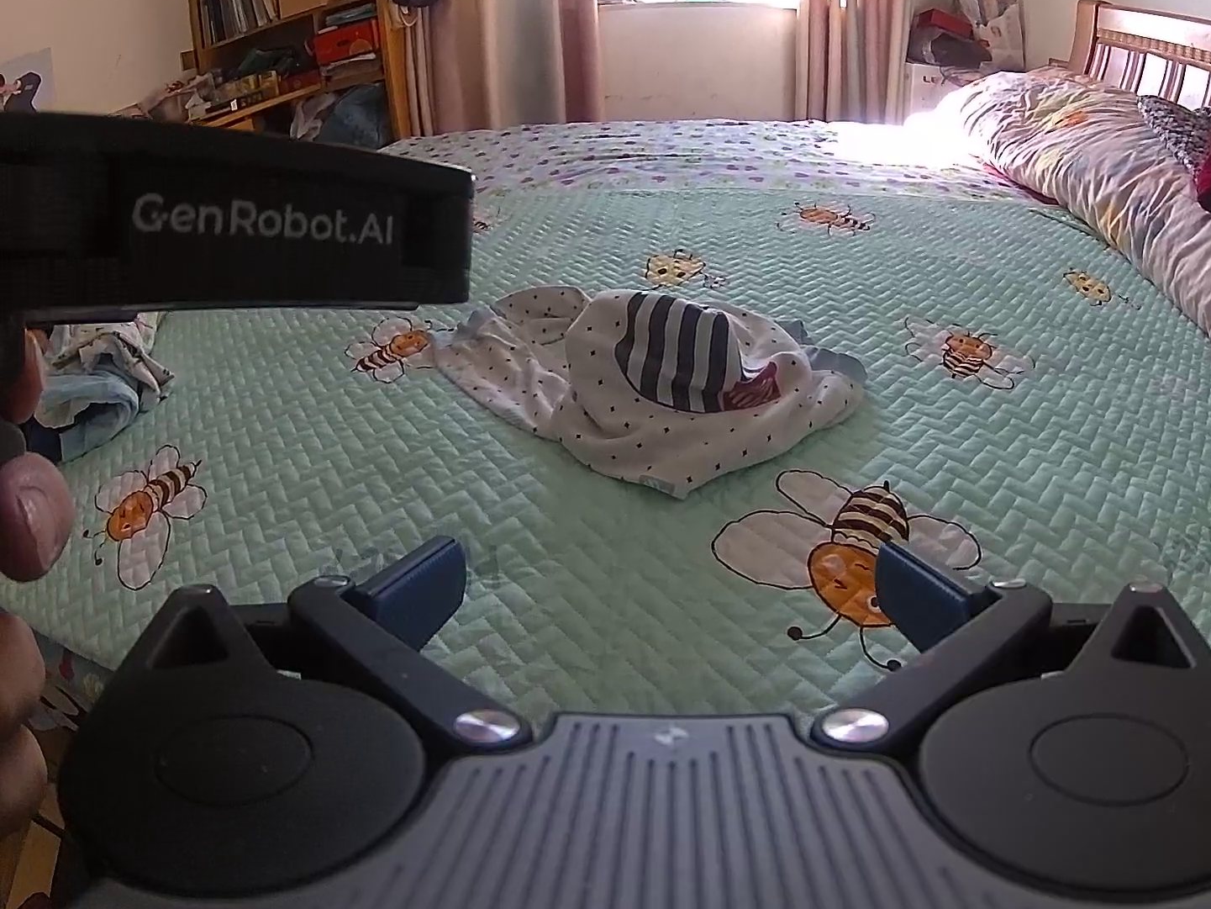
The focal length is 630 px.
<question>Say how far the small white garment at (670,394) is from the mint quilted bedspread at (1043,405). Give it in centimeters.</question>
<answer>34.1 cm</answer>
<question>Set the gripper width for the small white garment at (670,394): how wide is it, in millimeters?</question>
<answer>I'd put it at 137 mm.</answer>
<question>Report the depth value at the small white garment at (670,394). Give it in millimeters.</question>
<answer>The small white garment at (670,394) sits about 469 mm away.</answer>
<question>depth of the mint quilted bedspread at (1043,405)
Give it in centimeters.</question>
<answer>Looks like 50.3 cm.</answer>
